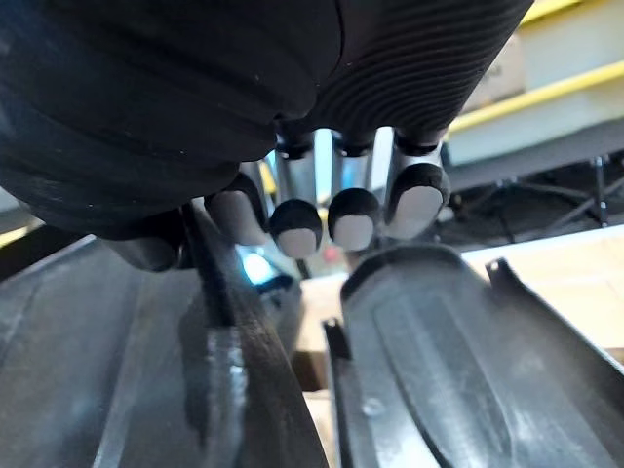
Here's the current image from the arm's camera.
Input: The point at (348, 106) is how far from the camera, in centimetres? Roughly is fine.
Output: 8 centimetres
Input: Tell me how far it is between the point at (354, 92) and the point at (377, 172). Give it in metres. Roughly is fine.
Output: 0.06 metres
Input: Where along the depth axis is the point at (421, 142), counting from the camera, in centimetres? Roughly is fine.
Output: 10 centimetres
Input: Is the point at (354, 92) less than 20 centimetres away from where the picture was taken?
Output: yep
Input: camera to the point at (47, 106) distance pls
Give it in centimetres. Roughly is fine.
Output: 4 centimetres
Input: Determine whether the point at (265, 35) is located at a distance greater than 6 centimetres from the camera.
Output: nope
